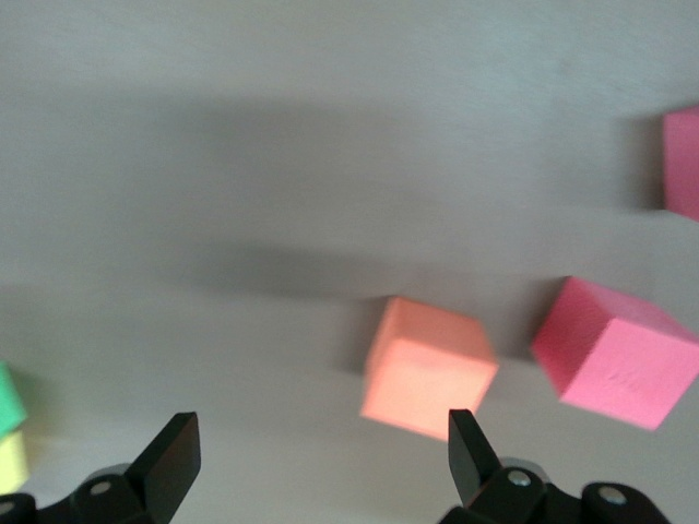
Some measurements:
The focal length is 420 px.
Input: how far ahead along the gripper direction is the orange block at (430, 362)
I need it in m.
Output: 0.086 m ahead.
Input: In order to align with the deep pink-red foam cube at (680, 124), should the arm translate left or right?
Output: I'd say right.
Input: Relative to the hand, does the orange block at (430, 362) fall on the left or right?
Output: Pretty sure it's right.
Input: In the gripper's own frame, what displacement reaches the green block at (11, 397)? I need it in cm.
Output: It's 27.8 cm to the left, 7.7 cm down and 18.9 cm forward in the gripper's frame.
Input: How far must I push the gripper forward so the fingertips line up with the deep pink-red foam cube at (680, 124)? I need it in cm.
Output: The deep pink-red foam cube at (680, 124): 8.2 cm.
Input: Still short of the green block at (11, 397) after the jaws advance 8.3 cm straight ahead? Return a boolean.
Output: True
